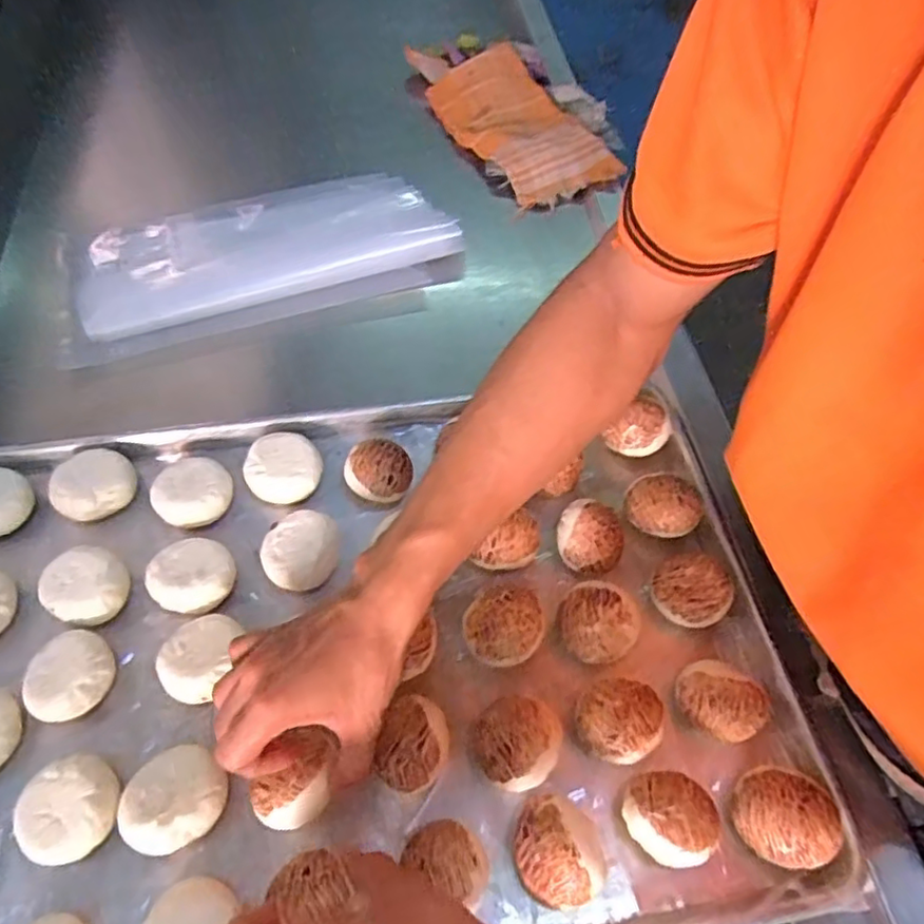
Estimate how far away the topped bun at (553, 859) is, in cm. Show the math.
Edge pixels: (558, 794), (558, 910)
Real size ~ 6.8 cm
Size in pixels = 910 - 794 = 116 px
Focal length ~ 650 px
Distance = focal length * real size / size in pixels = 650 * 6.8 / 116 = 38.1 cm
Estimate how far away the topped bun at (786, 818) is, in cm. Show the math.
Edge pixels: (731, 819), (841, 819)
Real size ~ 6.7 cm
Size in pixels = 841 - 731 = 110 px
Distance = focal length * real size / size in pixels = 650 * 6.7 / 110 = 39.6 cm
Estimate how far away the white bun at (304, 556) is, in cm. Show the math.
Edge pixels: (300, 509), (300, 593)
Real size ~ 6.2 cm
Size in pixels = 593 - 509 = 84 px
Distance = focal length * real size / size in pixels = 650 * 6.2 / 84 = 48.0 cm
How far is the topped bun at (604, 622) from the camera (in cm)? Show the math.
Edge pixels: (598, 580), (598, 665)
Real size ~ 6.0 cm
Size in pixels = 665 - 580 = 85 px
Distance = focal length * real size / size in pixels = 650 * 6.0 / 85 = 45.9 cm
